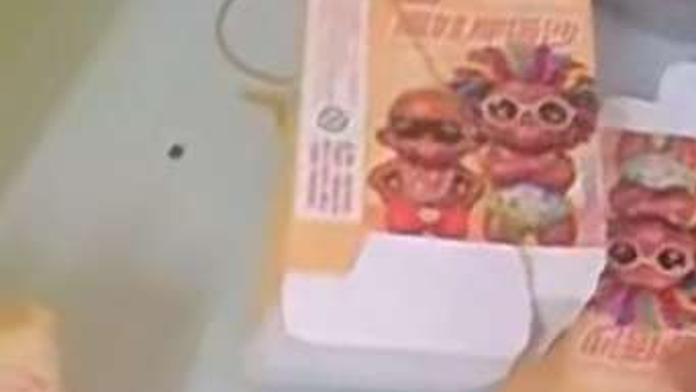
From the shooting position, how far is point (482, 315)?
1.162ft

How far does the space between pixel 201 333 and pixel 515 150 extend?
0.346 feet

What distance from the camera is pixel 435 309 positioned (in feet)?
1.16

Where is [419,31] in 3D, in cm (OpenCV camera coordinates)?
(2.0, -4.7, 38.9)

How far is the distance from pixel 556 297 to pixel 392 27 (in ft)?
0.30

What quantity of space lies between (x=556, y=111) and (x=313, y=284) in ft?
0.28

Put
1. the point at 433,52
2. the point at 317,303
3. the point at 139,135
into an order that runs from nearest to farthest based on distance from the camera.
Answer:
the point at 317,303, the point at 433,52, the point at 139,135

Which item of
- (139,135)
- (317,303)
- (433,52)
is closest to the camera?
(317,303)

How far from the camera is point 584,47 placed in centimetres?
39.0

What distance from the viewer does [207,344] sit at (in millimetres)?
398

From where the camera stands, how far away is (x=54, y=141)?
0.43 metres

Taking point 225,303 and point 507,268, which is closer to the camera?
point 507,268

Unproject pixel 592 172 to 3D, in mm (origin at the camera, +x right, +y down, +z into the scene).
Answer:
(67, -6, 371)

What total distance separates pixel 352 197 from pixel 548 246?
2.09 inches

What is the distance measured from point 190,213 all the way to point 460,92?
0.10 m

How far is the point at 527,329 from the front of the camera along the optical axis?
1.165 ft

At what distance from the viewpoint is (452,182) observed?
0.37m

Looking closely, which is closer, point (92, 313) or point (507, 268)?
point (507, 268)

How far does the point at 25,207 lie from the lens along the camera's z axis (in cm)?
41.9

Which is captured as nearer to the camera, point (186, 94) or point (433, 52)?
point (433, 52)

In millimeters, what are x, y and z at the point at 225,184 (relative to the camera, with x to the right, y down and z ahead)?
(-37, -4, 426)

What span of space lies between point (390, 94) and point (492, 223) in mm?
46

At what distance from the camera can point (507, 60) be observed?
38.6 centimetres
